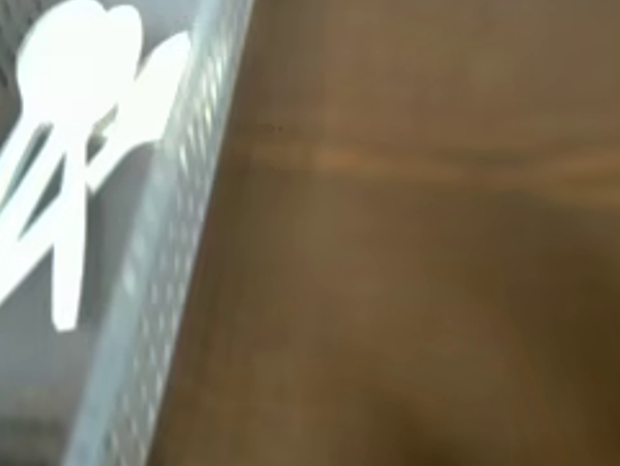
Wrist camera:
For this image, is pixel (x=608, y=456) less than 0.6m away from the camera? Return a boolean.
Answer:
true
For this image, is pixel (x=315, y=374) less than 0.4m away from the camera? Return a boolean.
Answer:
true
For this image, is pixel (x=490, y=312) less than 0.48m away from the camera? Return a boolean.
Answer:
true
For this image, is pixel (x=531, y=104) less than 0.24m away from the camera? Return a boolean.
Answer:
false
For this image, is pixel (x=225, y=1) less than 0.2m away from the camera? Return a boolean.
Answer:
false
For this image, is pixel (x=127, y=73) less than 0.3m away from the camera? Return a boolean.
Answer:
false
